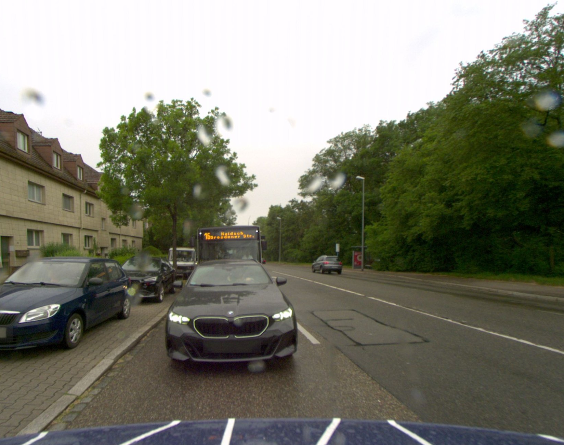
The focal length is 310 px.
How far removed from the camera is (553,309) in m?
11.3

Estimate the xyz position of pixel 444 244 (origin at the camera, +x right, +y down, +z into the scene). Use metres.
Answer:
(12.67, 1.97, 27.58)

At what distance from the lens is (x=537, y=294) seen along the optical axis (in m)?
15.0

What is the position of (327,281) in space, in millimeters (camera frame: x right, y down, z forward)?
(2685, 3846, 20161)

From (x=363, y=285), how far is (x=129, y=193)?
13.3 metres

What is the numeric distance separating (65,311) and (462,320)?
882 centimetres

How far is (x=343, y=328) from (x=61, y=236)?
19.6 metres

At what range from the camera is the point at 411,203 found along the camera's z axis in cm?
2761

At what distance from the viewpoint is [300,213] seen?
7106cm

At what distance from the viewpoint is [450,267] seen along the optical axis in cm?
2741

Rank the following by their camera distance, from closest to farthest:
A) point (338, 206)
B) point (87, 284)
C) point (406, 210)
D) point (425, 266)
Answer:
1. point (87, 284)
2. point (406, 210)
3. point (425, 266)
4. point (338, 206)

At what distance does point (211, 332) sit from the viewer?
12.2 ft

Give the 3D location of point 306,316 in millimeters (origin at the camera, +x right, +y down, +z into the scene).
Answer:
(619, 2651, 8741)

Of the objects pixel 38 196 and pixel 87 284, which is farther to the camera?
pixel 38 196

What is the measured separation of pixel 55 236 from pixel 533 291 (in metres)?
25.8

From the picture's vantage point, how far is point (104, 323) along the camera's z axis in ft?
17.7

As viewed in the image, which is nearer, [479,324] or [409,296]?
[479,324]

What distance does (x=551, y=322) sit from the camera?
8.76 meters

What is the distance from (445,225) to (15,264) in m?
26.8

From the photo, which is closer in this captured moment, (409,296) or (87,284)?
(87,284)

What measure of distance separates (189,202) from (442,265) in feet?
73.1

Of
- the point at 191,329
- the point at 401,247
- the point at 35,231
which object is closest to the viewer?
the point at 191,329

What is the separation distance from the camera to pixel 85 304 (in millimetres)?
4708
